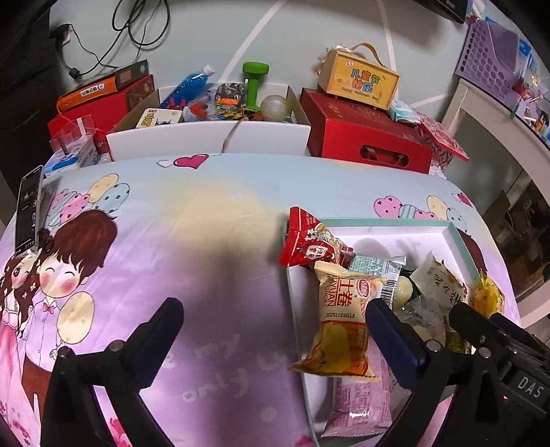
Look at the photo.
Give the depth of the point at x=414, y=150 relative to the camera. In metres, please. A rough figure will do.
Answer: 0.44 m.
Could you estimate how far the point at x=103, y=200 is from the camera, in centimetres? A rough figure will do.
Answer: 25 cm.
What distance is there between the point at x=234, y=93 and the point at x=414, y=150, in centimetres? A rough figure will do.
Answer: 49 cm.
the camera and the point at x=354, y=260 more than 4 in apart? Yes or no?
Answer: Yes.
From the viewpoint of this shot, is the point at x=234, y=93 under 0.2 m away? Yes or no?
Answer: No.
